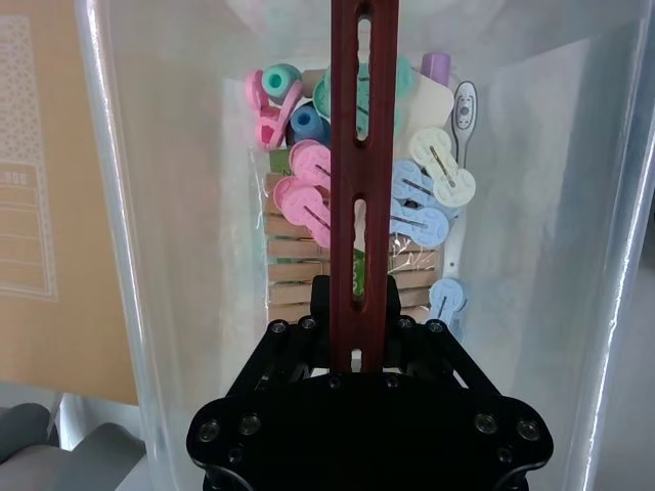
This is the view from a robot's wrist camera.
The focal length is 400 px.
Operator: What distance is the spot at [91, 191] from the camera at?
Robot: 458 mm.
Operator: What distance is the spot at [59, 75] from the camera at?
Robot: 425 mm.
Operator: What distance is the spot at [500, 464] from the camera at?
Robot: 99 mm.
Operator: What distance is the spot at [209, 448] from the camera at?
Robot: 104 mm.
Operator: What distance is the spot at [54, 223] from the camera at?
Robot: 478 mm.
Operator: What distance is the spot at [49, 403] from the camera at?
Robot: 636 mm.
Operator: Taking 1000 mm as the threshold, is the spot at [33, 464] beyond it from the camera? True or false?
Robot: False.
